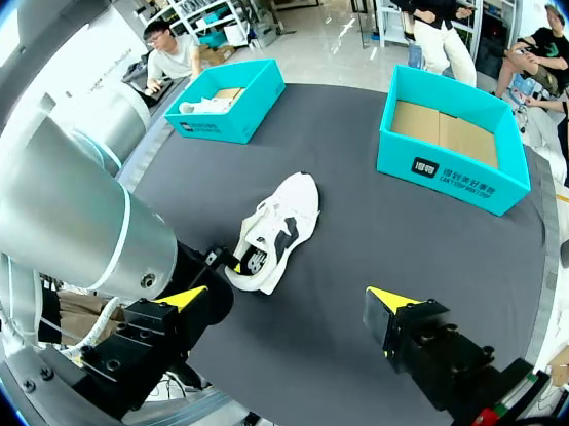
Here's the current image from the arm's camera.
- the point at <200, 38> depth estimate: 272 cm
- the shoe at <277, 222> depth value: 41 cm
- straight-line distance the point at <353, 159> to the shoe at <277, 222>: 26 cm
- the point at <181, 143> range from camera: 79 cm
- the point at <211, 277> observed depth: 24 cm
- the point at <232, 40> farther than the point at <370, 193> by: 224 cm
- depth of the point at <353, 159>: 52 cm
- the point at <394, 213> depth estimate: 43 cm
